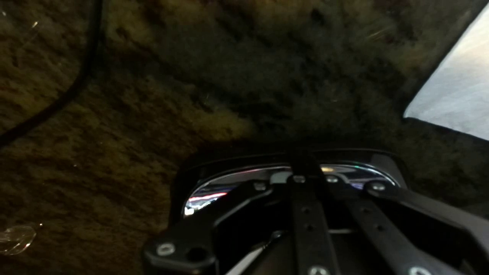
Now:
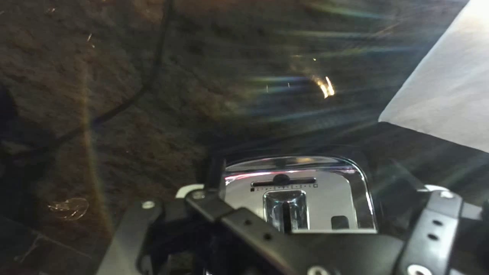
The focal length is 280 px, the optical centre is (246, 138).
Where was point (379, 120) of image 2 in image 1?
[404, 115]
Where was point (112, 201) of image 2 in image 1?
[65, 228]
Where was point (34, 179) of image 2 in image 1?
out of view
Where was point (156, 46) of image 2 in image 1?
[94, 11]
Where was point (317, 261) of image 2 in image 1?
on the gripper
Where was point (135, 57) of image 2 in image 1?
[67, 29]
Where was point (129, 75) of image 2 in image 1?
[63, 58]
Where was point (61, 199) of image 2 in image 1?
[1, 228]
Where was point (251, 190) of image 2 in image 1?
hidden
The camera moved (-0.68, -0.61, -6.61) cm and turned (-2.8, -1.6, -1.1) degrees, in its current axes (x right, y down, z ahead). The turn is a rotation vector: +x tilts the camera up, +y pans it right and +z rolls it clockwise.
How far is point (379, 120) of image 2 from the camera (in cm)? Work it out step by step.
Same point in image 1: (404, 115)
Lens distortion: small
Without the rotation = (404, 115) rotated by (2.8, 1.6, 1.1) degrees = (416, 104)
Parallax in x = 416 - 379 = 37 px
Pixels from centre = 416 - 246 = 170 px
Depth = (focal length * move right - pixels from centre * move ahead) / parallax = (280 * (-0.68) - 170 * (-6.61)) / 37 = (-190.4 - (-1123.7)) / 37 = 933.3 / 37 = 25.2 cm
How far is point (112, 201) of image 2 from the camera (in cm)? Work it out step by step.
Same point in image 1: (65, 228)
Lens distortion: small
Without the rotation = (65, 228) rotated by (2.8, 1.6, 1.1) degrees = (77, 208)
Parallax in x = 77 - 112 = -35 px
Pixels from centre = 77 - 246 = -169 px
Depth = (focal length * move right - pixels from centre * move ahead) / parallax = (280 * (-0.68) - (-169) * (-6.61)) / (-35) = (-190.4 - 1117.09) / (-35) = -1307.49 / (-35) = 37.4 cm
